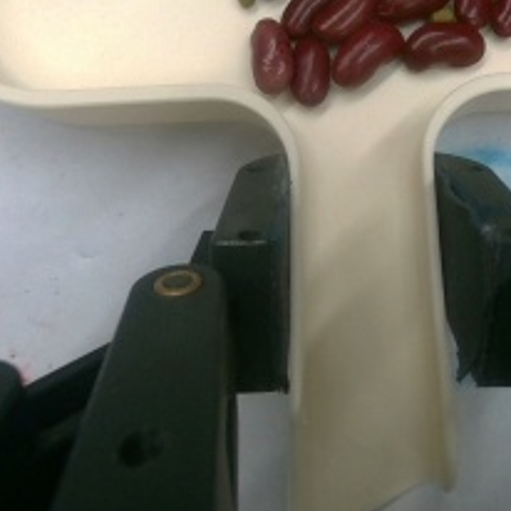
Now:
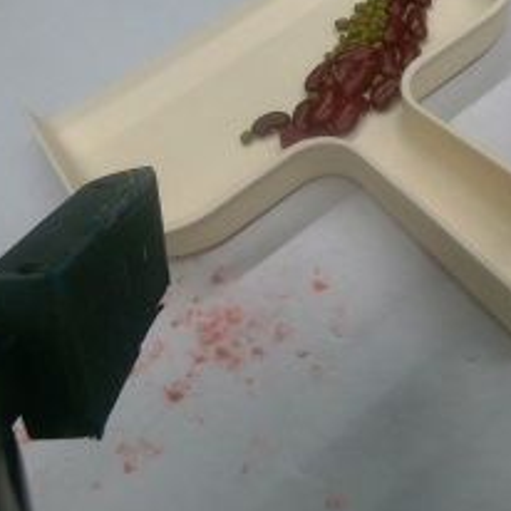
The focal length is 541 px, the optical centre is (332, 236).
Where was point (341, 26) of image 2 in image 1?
out of view
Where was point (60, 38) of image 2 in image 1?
out of view
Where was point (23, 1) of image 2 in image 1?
out of view
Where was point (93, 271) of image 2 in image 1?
on the gripper
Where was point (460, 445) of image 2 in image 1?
out of view
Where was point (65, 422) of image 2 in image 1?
on the gripper
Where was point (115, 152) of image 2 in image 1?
out of view
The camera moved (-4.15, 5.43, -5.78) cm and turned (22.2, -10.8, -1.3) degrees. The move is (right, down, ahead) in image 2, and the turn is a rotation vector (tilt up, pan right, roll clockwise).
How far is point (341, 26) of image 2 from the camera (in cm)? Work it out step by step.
Same point in image 1: out of view, so can't triangulate
Depth by eye ≈ 21.1 cm
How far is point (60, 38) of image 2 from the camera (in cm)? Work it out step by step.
Same point in image 1: out of view, so can't triangulate
Depth by eye ≈ 25.1 cm
